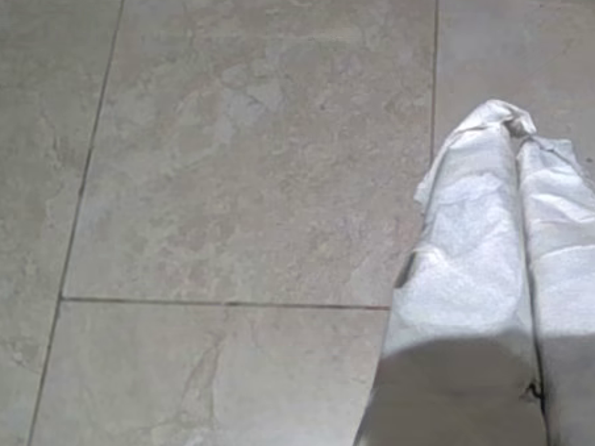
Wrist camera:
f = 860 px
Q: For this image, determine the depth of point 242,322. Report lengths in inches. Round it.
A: 32
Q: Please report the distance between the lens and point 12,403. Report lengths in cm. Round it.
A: 82
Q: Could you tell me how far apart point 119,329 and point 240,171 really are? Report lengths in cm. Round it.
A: 19
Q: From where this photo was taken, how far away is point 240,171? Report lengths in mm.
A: 870
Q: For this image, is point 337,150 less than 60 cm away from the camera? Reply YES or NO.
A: NO.
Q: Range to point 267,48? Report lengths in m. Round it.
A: 0.92
